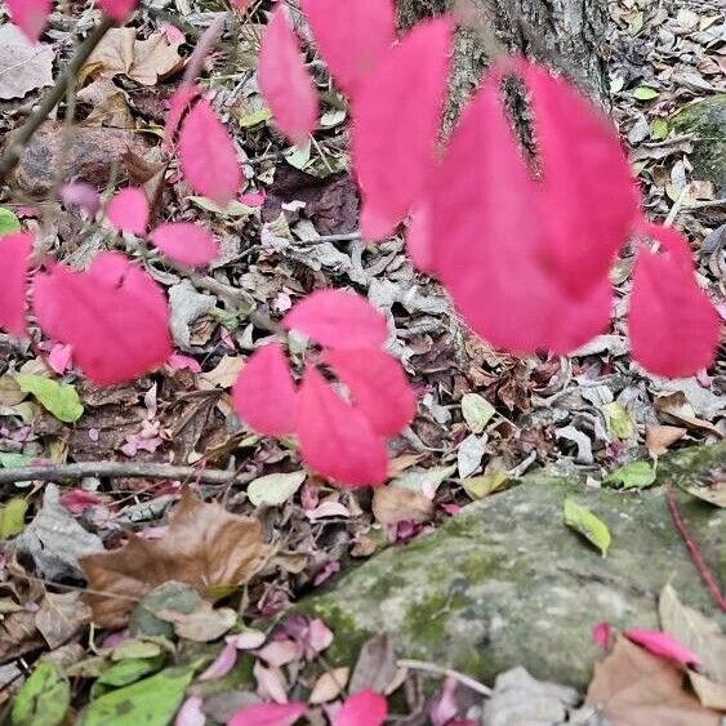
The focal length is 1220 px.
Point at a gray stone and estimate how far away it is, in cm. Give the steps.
Location: (528, 579)
Opposite edges: (334, 629), (721, 525)
Size in pixels = sqrt((721 - 334)^2 + (629 - 525)^2) = 401 px
True size ≈ 22.4 cm
Distance = focal length * true size / size in pixels = 1220 * 22.4 / 401 = 68.1 cm
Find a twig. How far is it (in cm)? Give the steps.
Location: (694, 551)
Opposite edges: (666, 482), (722, 609)
Size in pixels = sqrt((722 - 666)^2 + (609 - 482)^2) = 139 px
True size ≈ 7.7 cm
Distance = focal length * true size / size in pixels = 1220 * 7.7 / 139 = 67.6 cm
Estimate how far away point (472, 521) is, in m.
0.75
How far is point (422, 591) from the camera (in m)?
0.69
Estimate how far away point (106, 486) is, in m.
0.83
